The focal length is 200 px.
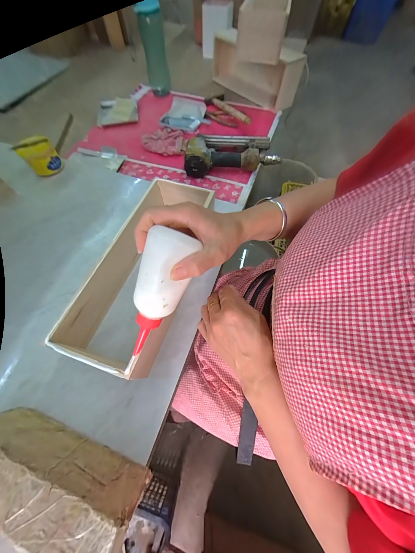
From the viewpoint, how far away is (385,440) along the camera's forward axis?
119mm

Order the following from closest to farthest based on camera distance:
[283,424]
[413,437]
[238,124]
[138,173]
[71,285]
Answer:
[413,437], [283,424], [71,285], [138,173], [238,124]

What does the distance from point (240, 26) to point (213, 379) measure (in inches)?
34.16

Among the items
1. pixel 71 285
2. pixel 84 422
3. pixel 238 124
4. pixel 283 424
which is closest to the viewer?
pixel 283 424

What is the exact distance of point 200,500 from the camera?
744 millimetres

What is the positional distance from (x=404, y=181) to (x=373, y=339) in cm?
13.1

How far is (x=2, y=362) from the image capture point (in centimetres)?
31.5

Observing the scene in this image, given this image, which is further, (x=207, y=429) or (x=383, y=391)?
(x=207, y=429)

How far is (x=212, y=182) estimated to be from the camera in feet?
1.745

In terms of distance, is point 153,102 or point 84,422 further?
point 153,102

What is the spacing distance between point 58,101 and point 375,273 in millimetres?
1200

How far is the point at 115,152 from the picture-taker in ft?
1.927

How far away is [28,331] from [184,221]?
348 millimetres

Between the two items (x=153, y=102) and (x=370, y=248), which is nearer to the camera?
(x=370, y=248)

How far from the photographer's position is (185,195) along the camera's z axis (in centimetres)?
39.3

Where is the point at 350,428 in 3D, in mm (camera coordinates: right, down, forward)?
(98, 105, 135)

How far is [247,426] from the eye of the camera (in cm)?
31.3

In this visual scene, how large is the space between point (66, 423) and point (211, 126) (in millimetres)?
826

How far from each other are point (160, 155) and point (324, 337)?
63.3 centimetres

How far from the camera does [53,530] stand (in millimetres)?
171

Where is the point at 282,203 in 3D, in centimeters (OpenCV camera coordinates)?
(11.1, -10.8, 29.1)

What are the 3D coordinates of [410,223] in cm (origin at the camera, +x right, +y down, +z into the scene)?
(15.1, -3.9, 14.7)

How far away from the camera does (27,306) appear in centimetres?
36.7
